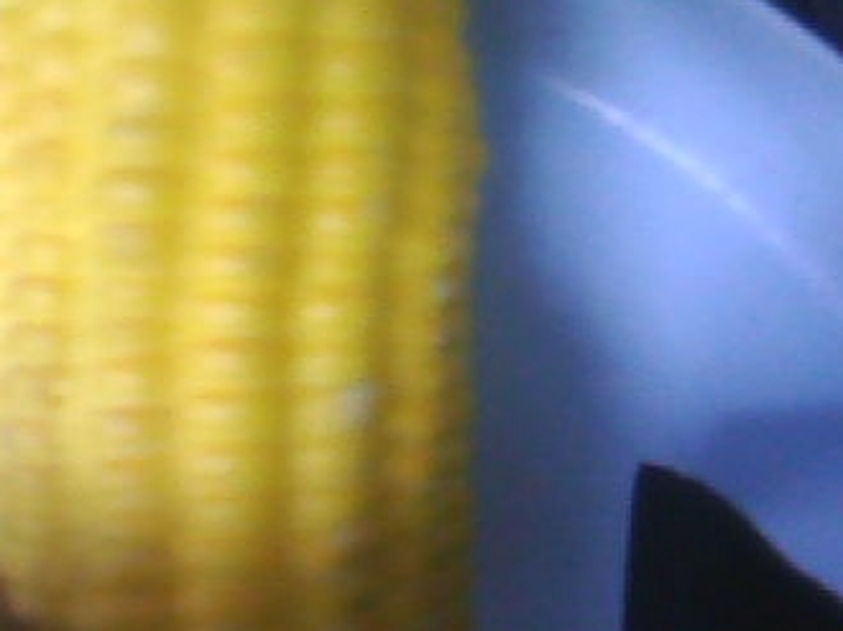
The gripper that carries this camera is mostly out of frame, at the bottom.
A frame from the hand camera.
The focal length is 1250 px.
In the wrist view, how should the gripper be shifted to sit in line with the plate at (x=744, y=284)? Right 4.8 centimeters / up 2.2 centimeters
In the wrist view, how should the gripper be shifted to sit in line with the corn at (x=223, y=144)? Left 0.6 centimeters / up 4.4 centimeters
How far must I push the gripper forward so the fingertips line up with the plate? 2.7 centimeters
